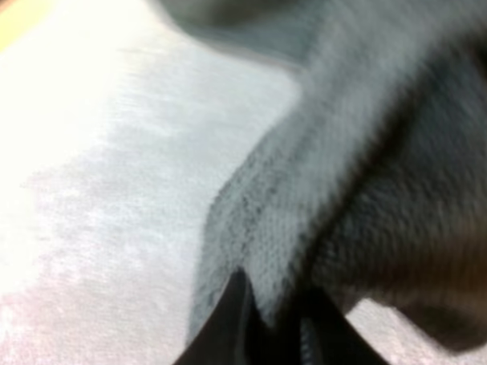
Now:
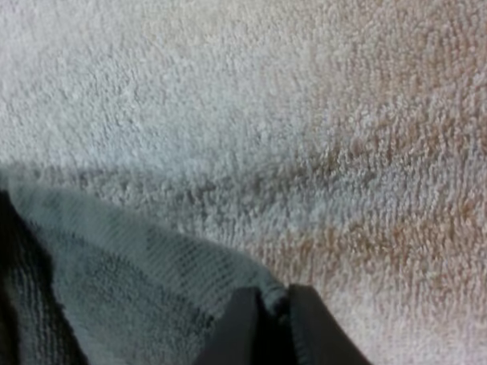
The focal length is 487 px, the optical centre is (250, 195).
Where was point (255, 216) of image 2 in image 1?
out of view
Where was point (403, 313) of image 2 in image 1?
out of view
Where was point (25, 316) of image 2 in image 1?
out of view
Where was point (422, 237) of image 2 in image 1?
out of view
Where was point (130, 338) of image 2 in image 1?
out of view
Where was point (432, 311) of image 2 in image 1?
out of view
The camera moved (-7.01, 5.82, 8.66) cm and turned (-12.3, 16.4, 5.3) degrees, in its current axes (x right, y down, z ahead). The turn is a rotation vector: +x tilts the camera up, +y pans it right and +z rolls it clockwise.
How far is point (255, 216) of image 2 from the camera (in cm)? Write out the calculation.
Match in image 1: out of view, so can't triangulate
Depth by eye ≈ 18.5 cm
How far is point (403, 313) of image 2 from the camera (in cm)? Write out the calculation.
Match in image 1: out of view, so can't triangulate
Depth by eye ≈ 16.9 cm
